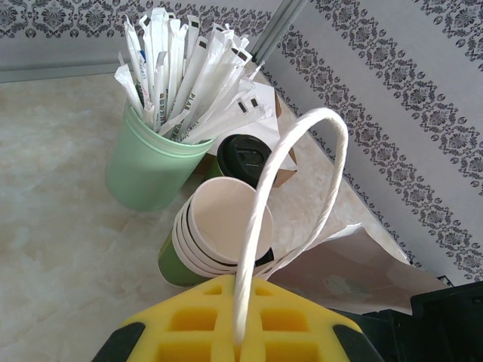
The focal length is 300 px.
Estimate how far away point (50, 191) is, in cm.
36.3
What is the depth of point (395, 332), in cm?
14.6
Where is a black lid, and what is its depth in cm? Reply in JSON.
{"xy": [242, 156], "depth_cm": 38.3}
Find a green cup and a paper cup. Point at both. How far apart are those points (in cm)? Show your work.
Green cup: pixel (149, 166), depth ≈ 32.5 cm
Paper cup: pixel (222, 203), depth ≈ 33.1 cm
Offset across the image ≈ 8.9 cm
Depth offset = 33.1 − 32.5 = 0.6 cm
Straight-line distance = √(offset across the image² + depth offset²) = √(8.9² + 0.6²) = 8.9 cm
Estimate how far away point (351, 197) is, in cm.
66.9
